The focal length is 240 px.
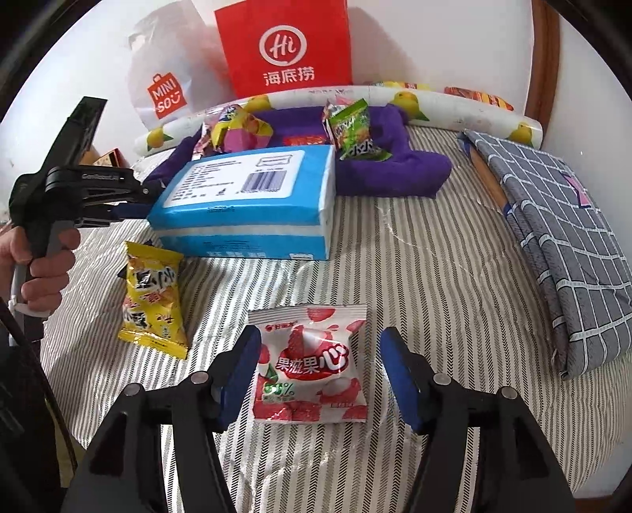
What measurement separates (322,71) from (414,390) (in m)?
0.457

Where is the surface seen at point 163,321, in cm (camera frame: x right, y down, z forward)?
(-11.3, 3.8, 14.5)

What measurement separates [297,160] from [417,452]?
216mm

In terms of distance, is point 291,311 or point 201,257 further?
point 201,257

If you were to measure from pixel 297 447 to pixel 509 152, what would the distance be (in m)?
0.400

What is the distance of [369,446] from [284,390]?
60 millimetres

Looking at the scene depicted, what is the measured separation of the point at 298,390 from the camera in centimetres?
12.1

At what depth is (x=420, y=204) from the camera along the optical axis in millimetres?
221

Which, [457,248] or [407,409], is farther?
[457,248]

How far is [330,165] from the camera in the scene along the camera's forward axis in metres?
0.170

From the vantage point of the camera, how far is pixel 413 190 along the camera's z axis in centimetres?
21.7

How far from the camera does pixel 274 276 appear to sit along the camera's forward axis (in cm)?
18.6

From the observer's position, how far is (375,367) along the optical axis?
0.138 meters

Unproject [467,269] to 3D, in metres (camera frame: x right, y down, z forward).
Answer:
(0.118, 0.001, 0.172)

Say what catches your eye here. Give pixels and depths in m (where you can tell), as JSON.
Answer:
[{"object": "yellow packet", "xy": [154, 300], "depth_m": 0.141}, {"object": "white bag", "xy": [166, 91], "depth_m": 0.317}, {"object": "blue tissue box", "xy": [245, 197], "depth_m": 0.154}, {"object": "red paper bag", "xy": [288, 47]}, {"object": "folded grey checked cloth", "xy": [561, 245]}, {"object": "striped cloth", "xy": [435, 276], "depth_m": 0.173}]

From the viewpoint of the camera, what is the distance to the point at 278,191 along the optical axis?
0.154 meters

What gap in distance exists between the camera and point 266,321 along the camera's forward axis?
5.17 inches

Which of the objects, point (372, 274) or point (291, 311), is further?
point (372, 274)
